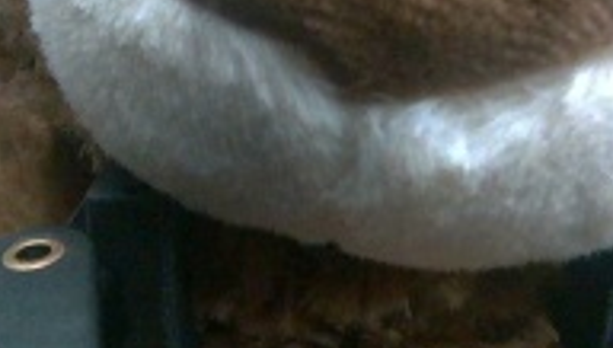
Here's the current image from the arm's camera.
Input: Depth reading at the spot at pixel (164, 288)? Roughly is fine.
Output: It's 0.08 m away.
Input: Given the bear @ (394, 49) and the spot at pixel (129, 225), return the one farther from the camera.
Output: The spot at pixel (129, 225) is further away.
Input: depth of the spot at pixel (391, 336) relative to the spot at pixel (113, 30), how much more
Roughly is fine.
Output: By about 0.03 m.
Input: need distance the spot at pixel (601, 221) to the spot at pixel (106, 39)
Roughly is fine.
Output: About 0.05 m.
